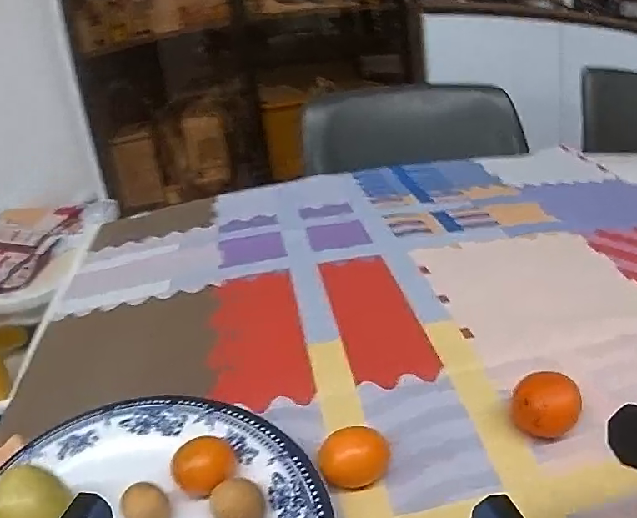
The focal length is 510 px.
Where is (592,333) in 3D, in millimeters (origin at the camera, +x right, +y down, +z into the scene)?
(205, 46, 342)

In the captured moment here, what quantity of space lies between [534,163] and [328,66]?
32.71 inches

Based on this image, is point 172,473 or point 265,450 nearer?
point 172,473

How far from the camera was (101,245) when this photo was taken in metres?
0.59

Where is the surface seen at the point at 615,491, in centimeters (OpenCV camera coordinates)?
(16.1, 11.4, 21.8)

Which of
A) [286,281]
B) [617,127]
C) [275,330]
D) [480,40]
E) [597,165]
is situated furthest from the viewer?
[480,40]

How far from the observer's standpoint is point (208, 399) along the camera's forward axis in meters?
0.30

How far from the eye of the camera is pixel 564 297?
38.7cm

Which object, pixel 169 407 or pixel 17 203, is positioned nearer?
pixel 169 407

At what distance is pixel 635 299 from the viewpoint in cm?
37.6

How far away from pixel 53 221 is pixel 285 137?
70.0cm

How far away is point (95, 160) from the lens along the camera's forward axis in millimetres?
1209

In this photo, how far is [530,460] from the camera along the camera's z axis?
247mm

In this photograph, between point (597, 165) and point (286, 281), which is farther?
point (597, 165)

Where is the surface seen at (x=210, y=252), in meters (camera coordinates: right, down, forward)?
(-0.111, -0.008, 0.526)

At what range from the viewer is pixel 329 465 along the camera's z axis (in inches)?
9.31

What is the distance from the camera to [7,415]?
316mm

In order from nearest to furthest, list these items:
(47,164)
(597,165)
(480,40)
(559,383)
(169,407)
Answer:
1. (559,383)
2. (169,407)
3. (597,165)
4. (480,40)
5. (47,164)

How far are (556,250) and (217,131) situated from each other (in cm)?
105.7

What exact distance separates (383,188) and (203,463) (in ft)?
1.54

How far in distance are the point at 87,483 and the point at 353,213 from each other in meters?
0.41

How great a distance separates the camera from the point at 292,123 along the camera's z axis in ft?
4.17

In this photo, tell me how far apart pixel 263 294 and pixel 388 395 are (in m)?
0.16
